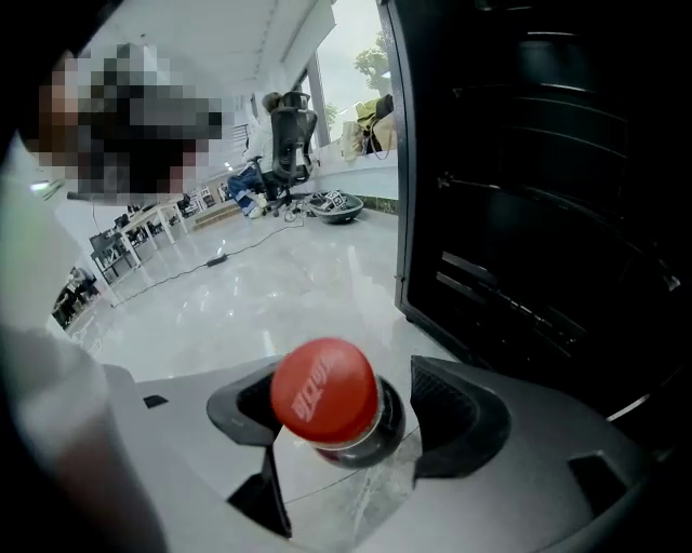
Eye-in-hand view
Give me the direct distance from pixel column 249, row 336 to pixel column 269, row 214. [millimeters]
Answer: about 1669 mm
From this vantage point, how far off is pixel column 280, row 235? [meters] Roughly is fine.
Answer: about 0.95 m
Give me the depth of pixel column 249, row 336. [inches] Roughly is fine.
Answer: about 14 in
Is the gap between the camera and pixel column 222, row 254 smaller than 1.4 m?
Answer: yes
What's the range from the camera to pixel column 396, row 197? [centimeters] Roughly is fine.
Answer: about 92 cm
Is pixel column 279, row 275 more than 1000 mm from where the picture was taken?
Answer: no
